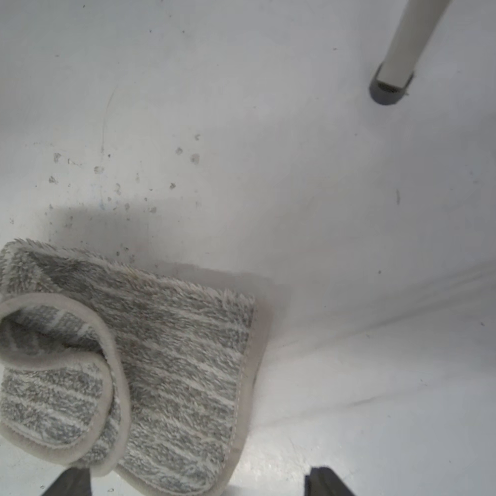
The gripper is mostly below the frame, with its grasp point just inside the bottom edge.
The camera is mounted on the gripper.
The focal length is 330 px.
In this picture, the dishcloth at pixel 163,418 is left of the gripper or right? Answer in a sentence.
For alignment with the dishcloth at pixel 163,418, the direction of travel is left.
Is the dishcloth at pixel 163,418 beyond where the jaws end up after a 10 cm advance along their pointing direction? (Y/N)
N
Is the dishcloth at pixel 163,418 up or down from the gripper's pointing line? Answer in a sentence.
In the tool frame, the vertical direction toward the dishcloth at pixel 163,418 is down.
